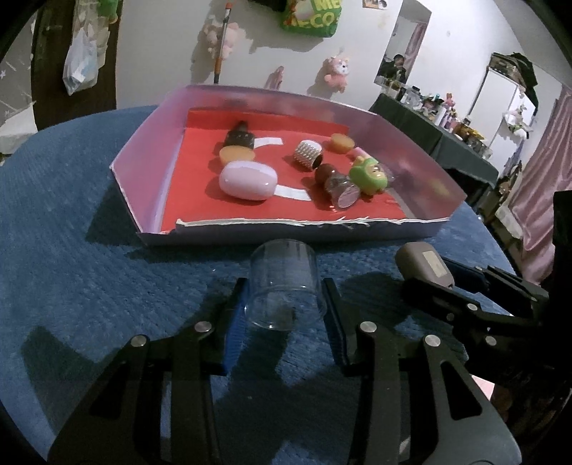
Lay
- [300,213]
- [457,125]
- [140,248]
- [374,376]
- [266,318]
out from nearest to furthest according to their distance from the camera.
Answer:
[374,376] → [266,318] → [140,248] → [300,213] → [457,125]

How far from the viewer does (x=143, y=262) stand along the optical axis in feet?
0.429

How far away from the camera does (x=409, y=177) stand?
0.272m

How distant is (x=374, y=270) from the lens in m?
0.173

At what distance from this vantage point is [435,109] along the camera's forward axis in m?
1.237

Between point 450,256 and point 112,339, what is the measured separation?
33.5 centimetres

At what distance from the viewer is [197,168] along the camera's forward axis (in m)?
0.212

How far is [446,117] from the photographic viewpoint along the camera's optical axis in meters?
1.247

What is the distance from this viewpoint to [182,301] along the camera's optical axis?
12.2 centimetres

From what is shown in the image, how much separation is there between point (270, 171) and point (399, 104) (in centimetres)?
148.2

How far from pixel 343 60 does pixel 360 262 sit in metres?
1.458

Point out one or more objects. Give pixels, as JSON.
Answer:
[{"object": "clear plastic cup", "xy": [284, 286]}]

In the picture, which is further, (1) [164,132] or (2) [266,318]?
(1) [164,132]

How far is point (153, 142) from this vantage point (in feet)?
0.500

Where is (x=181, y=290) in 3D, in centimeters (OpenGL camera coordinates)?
(-6.5, -4.0, -12.6)

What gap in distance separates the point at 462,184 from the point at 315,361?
7.607ft

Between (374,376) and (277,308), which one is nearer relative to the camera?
(374,376)

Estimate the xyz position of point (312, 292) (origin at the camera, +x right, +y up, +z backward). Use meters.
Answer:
(0.013, -0.028, -0.094)
